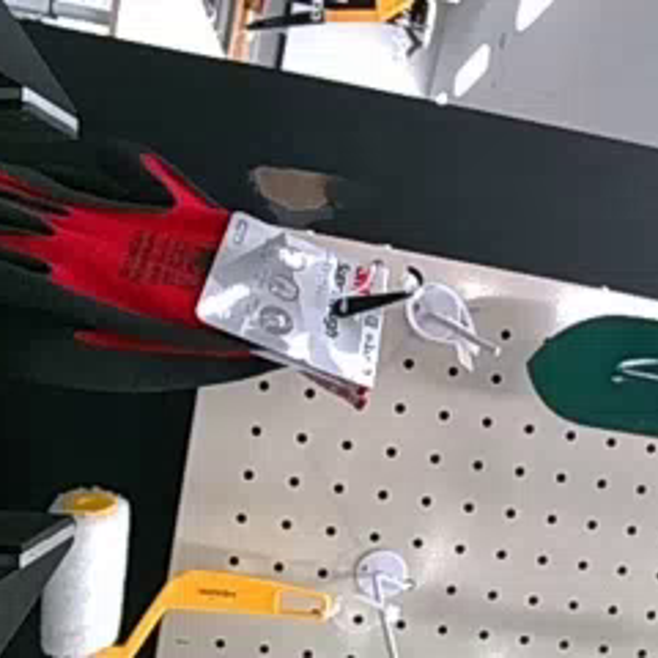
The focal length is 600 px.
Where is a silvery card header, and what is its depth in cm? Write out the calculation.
Pixel: (294, 302)
Edge pixels: (215, 268), (378, 331)
Apparent size = √((378 − 215)² + (331 − 268)²) = 175 px
True size ≈ 8.2 cm
Depth = focal length × true size / apparent size = 600 × 8.2 / 175 = 28.1 cm
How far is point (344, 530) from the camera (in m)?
0.384
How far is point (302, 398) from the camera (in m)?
0.372
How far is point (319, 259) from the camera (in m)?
0.300
